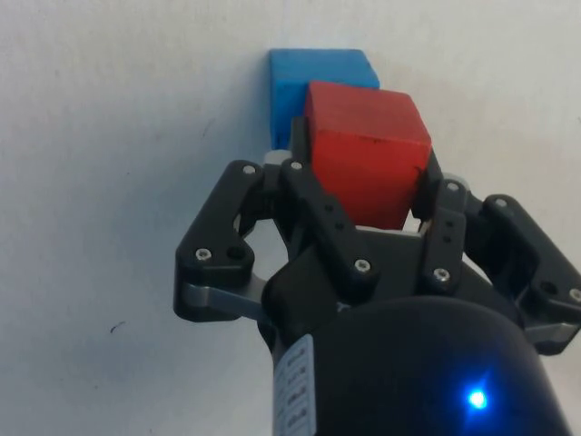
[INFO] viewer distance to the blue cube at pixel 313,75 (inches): 10
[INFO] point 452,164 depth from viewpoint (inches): 14
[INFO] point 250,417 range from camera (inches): 19
